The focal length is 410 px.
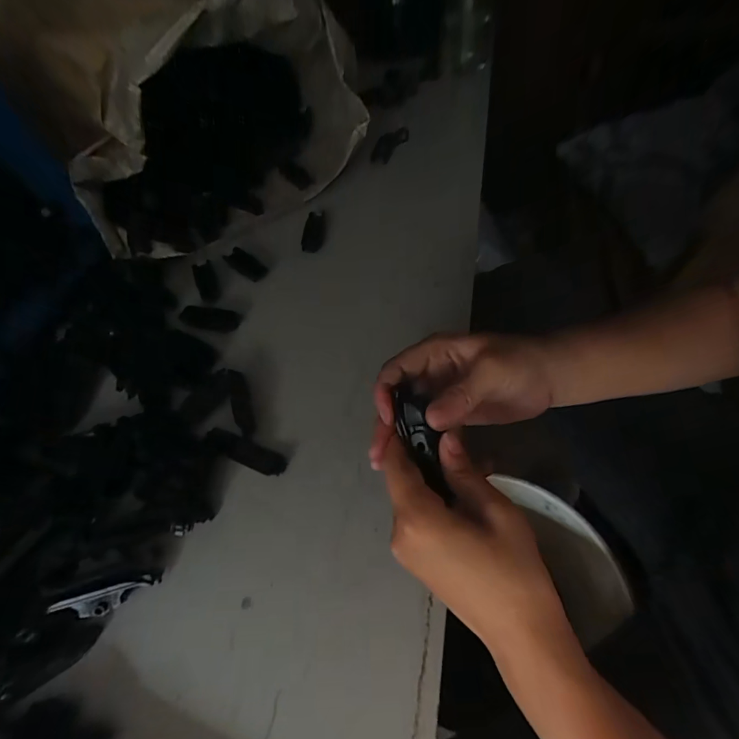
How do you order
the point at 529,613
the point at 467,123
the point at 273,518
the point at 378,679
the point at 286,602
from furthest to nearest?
the point at 467,123, the point at 273,518, the point at 286,602, the point at 378,679, the point at 529,613

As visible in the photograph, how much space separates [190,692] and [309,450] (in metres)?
0.171

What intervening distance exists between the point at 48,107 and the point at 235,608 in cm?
59.3

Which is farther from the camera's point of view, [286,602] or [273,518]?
[273,518]

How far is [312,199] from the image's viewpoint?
547mm

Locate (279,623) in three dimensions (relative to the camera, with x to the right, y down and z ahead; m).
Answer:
(-0.061, 0.172, 0.279)

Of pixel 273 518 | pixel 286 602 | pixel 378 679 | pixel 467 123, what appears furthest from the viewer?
pixel 467 123

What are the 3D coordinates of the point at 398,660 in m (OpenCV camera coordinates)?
(0.019, 0.183, 0.259)

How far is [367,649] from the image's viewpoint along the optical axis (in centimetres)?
26.6

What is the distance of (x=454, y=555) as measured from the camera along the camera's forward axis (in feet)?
0.654

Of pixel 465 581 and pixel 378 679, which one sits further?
pixel 378 679

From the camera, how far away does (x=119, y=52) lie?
0.425 m

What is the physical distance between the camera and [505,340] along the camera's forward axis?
0.267 metres

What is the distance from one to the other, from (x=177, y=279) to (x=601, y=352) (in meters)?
0.433

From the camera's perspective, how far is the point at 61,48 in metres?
0.435

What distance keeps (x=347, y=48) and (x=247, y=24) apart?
0.637ft

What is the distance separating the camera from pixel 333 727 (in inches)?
9.71

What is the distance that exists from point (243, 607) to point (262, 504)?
0.070 metres

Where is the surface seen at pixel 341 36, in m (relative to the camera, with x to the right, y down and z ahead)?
(-0.036, -0.436, 0.539)

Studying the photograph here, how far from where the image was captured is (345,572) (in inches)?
11.44

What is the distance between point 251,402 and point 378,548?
166 mm

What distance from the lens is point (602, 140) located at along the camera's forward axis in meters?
0.813

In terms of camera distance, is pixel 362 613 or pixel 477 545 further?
pixel 362 613
